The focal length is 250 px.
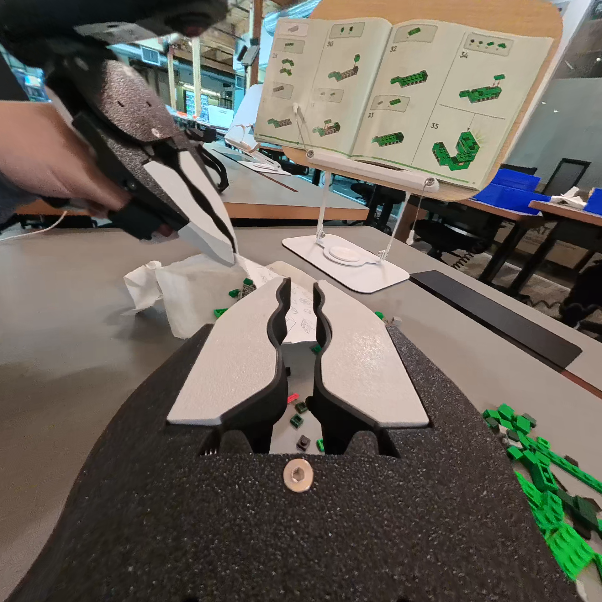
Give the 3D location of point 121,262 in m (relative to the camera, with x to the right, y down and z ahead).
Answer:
(-0.248, -0.053, 0.349)

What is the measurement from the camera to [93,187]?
160 mm

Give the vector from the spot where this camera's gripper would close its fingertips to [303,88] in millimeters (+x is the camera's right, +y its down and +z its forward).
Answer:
(4, -338, 269)

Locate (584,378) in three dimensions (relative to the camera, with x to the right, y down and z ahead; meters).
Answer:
(0.357, 0.097, 0.318)

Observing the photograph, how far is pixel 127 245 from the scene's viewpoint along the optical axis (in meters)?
0.392

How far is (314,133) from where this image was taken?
0.414 meters

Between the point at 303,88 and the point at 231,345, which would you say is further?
the point at 303,88

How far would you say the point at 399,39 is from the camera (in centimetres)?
34.9

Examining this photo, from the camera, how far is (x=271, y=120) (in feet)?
1.455

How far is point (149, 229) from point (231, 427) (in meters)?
0.166

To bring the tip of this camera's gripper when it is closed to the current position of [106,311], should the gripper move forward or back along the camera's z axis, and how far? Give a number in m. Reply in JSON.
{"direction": "forward", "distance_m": 0.123}

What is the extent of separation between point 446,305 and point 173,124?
42.6cm

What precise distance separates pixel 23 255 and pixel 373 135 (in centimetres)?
50.4

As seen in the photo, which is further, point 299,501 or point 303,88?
point 303,88

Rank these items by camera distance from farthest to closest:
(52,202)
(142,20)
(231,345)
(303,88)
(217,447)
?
(303,88) → (52,202) → (142,20) → (231,345) → (217,447)

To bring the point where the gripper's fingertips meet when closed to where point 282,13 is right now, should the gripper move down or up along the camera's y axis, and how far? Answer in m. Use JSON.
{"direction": "up", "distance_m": 5.318}

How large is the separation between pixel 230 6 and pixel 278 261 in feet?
24.039

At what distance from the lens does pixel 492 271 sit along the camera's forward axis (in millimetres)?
1714

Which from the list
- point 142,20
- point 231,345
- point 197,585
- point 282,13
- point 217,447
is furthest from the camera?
point 282,13

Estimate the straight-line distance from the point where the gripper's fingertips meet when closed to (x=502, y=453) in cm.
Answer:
10.7

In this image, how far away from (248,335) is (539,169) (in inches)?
161.84

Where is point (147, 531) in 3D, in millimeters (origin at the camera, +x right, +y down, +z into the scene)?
(-26, 39, 42)

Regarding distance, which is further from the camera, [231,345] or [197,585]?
[231,345]

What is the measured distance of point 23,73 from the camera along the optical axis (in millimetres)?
3628

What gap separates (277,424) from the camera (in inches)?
7.80

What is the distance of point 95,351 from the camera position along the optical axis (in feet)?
0.731

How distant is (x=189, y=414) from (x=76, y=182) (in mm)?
177
